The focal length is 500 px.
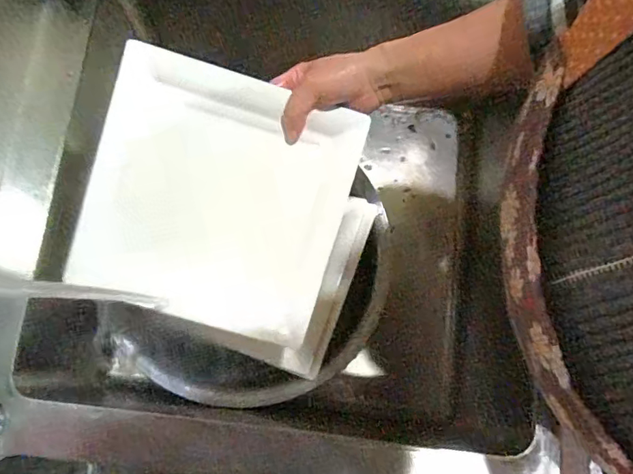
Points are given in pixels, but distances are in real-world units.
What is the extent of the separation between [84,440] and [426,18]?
0.660 meters

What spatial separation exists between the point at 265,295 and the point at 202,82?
0.720 ft

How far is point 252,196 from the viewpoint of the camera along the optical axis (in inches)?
20.46

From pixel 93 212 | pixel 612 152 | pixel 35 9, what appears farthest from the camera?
pixel 35 9

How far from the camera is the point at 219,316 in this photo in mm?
502

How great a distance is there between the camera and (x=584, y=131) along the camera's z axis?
9.38 inches

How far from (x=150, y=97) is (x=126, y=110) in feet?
0.086

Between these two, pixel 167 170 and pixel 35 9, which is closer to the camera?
pixel 167 170

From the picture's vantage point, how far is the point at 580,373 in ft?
0.711

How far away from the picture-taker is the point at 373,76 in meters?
0.472

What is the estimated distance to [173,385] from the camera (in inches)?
23.64

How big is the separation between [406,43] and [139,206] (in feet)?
0.978

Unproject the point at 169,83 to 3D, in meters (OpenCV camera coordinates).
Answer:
(-0.141, -0.146, 0.478)

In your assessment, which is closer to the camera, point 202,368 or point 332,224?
point 332,224

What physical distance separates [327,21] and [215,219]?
298 mm

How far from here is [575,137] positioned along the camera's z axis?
24.2 cm

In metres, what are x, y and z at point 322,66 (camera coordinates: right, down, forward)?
(0.005, -0.160, 0.478)

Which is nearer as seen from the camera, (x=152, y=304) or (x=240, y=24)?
(x=152, y=304)

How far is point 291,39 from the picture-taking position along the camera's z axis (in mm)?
643

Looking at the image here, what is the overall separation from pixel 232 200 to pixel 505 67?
281mm

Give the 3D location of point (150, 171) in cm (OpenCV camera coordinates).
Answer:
(-16.6, -6.4, 49.6)

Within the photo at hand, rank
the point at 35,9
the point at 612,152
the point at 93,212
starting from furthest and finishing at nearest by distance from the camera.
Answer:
the point at 35,9, the point at 93,212, the point at 612,152

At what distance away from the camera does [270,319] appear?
50.9 cm
